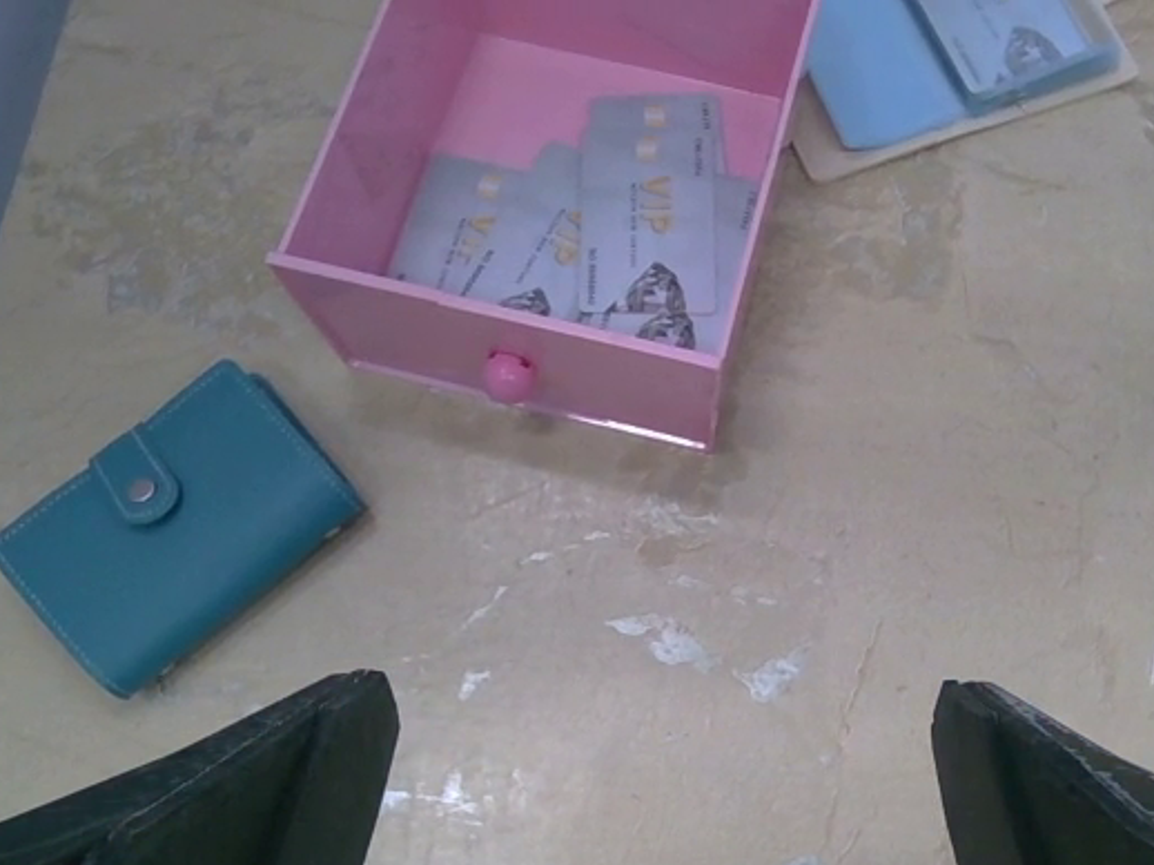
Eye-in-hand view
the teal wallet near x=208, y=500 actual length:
107 millimetres.
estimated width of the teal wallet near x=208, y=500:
74 millimetres.
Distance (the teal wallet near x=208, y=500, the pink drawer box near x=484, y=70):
218 millimetres.
